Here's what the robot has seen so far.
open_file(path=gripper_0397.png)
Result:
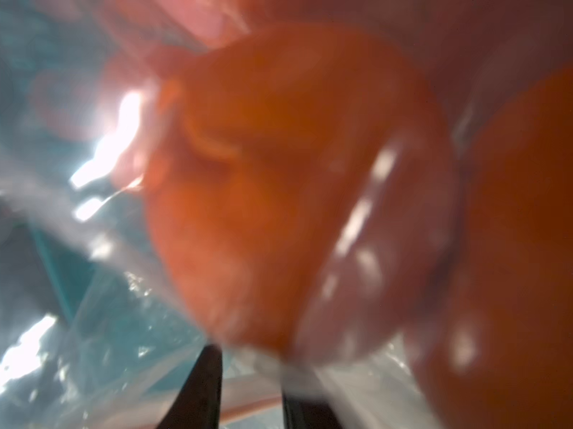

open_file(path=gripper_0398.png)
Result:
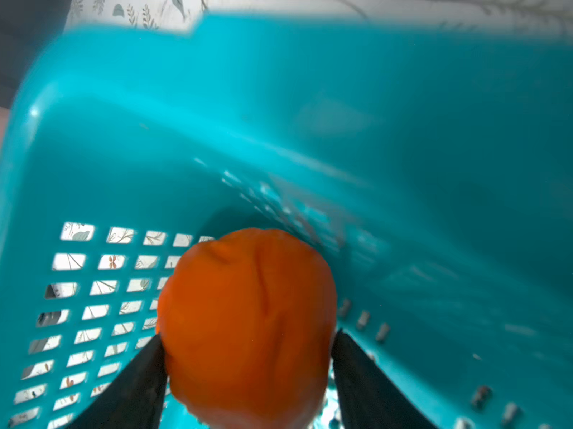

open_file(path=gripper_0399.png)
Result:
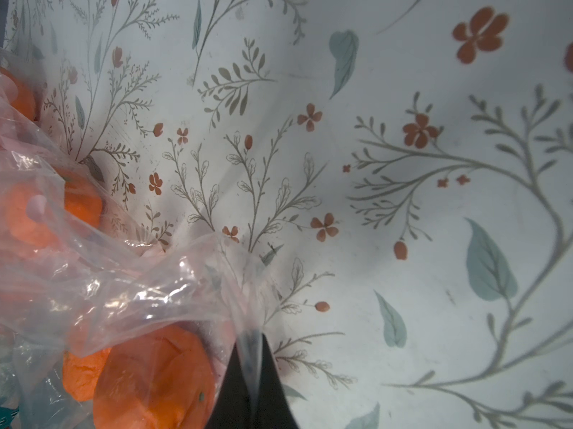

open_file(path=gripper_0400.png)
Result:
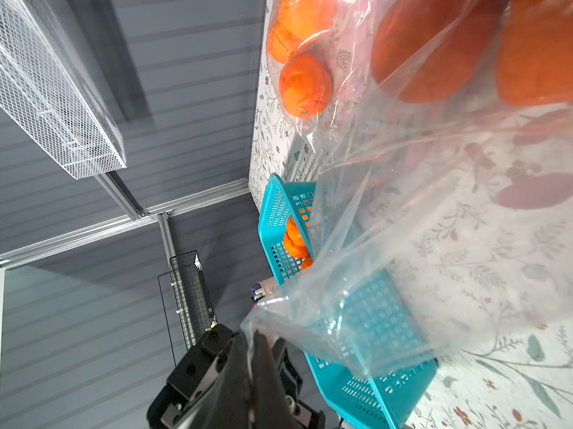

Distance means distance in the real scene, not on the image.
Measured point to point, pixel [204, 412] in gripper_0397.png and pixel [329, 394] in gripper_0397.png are 3.8 centimeters apart.
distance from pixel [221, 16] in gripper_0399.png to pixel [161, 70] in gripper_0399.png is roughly 5.9 centimeters
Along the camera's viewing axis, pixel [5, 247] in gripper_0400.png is 67.7 centimeters out.
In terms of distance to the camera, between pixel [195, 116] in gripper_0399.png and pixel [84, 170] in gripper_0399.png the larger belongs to pixel [84, 170] in gripper_0399.png.
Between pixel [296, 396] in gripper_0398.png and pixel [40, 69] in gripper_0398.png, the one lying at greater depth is pixel [296, 396] in gripper_0398.png.
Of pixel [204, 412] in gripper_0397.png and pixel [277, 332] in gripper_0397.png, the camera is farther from pixel [277, 332] in gripper_0397.png.
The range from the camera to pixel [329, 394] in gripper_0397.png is 7.7 centimeters.
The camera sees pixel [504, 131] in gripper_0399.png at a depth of 10.4 centimeters.
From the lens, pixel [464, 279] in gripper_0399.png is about 11.5 centimeters away.
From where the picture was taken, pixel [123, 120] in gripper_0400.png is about 53.4 centimeters away.
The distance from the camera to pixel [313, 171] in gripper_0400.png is 47.7 centimeters.
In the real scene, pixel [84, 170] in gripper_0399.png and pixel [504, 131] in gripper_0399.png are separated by 30.8 centimeters, point to point.
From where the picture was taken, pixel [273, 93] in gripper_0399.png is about 13.7 centimeters away.
